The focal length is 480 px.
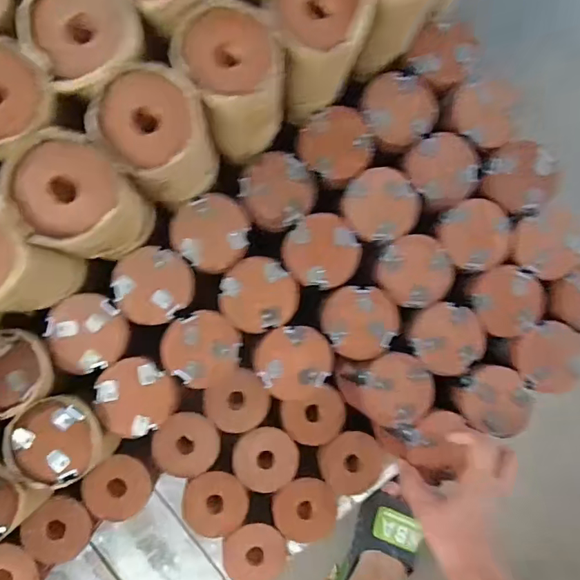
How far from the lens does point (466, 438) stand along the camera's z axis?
19.20 inches

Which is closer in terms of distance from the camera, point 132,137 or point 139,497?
point 132,137

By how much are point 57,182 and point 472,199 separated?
40.3cm

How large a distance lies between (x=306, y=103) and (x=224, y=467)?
0.425 metres

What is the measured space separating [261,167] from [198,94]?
0.420ft

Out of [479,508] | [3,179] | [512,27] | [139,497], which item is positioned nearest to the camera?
[3,179]

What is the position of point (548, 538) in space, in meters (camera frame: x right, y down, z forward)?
(0.499, 0.479, 0.923)

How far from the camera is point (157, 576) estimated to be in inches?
25.70

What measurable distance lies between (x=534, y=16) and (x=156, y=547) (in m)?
1.434

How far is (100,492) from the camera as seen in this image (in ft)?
1.843

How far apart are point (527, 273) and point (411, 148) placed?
186 mm

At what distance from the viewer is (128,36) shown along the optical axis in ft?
1.258

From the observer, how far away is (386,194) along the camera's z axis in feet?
1.686

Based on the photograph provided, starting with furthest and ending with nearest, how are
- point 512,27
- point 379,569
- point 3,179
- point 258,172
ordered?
1. point 512,27
2. point 379,569
3. point 258,172
4. point 3,179

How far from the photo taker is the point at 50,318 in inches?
18.59

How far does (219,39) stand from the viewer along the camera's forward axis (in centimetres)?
40.2

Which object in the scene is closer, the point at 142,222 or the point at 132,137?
the point at 132,137

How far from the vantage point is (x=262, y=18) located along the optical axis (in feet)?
1.328

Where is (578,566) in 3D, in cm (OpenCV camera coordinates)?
(53.8, 51.5, 89.0)

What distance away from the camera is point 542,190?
1.746 feet

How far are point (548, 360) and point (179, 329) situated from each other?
40.3 cm

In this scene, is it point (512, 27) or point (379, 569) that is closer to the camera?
point (379, 569)

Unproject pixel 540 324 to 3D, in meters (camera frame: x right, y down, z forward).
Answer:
(0.275, 0.038, 0.531)
